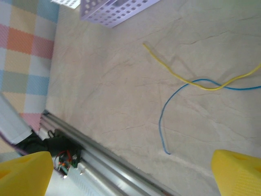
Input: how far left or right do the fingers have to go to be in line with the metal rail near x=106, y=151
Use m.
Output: 0.055 m left
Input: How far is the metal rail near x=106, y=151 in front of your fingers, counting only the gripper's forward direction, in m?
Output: ~0.217 m
